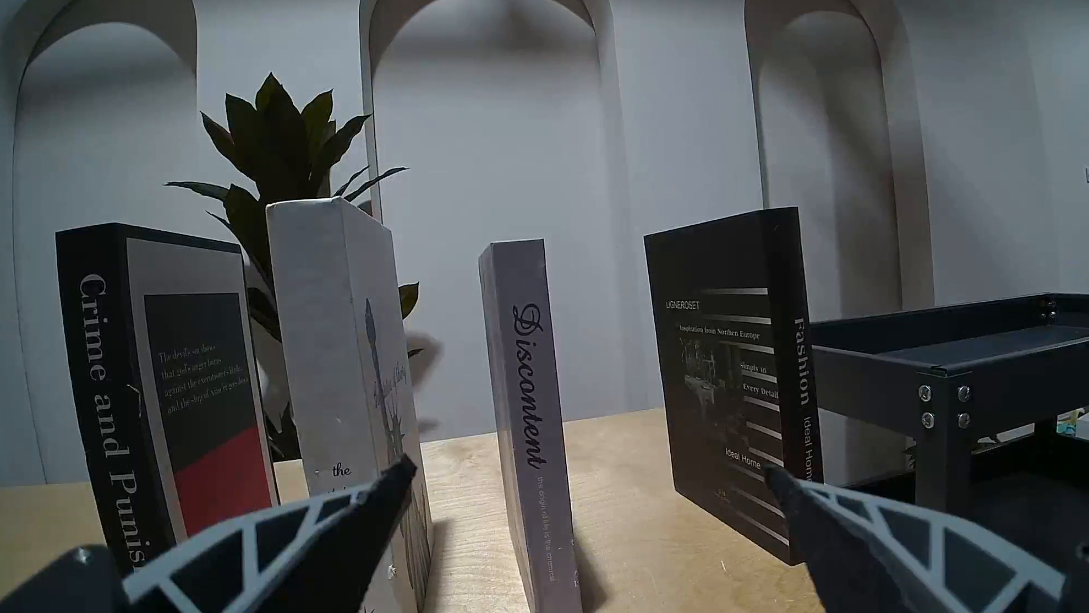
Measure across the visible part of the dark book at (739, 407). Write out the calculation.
Actual span ≈ 24.5 cm
Edge pixels: (720, 219), (753, 540)
Span in pixels = √((753 - 720)² + (540 - 219)²) = 323 px
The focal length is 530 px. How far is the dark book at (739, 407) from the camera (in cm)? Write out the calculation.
Distance = focal length × actual span / span in pixels = 530 × 24.5 / 323 = 40.2 cm
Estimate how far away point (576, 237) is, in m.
1.880
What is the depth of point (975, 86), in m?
2.095
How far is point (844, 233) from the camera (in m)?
2.177
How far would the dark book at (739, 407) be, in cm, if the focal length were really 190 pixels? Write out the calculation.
Distance = focal length × actual span / span in pixels = 190 × 24.5 / 323 = 14.4 cm
